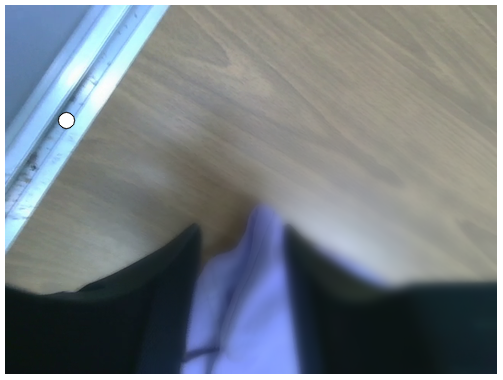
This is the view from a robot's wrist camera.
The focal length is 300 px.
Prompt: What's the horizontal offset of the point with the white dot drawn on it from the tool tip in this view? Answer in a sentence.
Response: The off-center distance of the point with the white dot drawn on it from the gripper centerline is 98 millimeters left.

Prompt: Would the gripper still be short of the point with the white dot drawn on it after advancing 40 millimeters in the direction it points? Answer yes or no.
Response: Yes

